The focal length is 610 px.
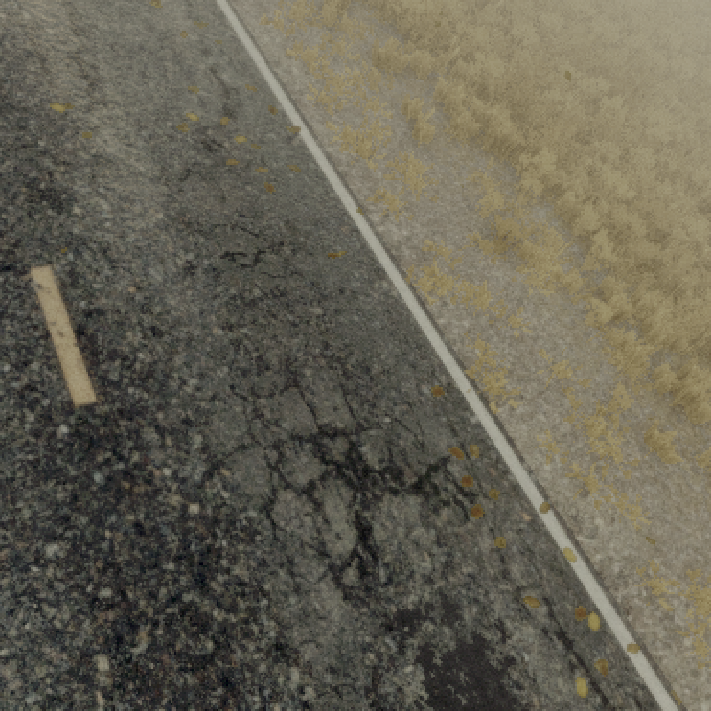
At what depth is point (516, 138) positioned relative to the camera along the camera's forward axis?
31.4 ft

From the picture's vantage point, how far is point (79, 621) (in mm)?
3895

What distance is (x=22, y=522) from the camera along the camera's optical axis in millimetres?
4170

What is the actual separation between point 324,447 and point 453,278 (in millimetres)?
3274

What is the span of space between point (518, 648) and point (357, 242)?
182 inches

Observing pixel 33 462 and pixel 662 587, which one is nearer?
pixel 33 462

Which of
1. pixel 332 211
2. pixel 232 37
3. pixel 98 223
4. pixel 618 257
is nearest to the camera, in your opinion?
pixel 98 223

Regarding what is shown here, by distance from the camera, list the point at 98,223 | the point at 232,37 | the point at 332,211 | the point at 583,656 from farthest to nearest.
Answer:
the point at 232,37 → the point at 332,211 → the point at 98,223 → the point at 583,656

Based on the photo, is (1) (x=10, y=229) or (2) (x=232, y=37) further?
(2) (x=232, y=37)

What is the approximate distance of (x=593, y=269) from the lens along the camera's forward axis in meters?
8.69

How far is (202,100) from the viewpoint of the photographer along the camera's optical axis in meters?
7.90

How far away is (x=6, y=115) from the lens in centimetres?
657

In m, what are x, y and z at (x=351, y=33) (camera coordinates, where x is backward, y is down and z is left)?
(-10.59, -5.16, 0.11)

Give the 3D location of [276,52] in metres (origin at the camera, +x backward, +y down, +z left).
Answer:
(-9.51, -4.39, 1.20)

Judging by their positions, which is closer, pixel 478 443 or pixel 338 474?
pixel 338 474

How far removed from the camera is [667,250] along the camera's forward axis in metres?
9.69

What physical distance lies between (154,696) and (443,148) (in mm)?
8148

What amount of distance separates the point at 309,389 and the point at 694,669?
436 centimetres

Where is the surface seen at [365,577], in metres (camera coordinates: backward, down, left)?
(-4.76, 1.80, -0.07)

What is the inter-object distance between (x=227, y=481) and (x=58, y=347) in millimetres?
1847

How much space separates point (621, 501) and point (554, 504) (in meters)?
0.81

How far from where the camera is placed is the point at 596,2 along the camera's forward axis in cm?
1442

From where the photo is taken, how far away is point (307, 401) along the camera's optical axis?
18.5 feet
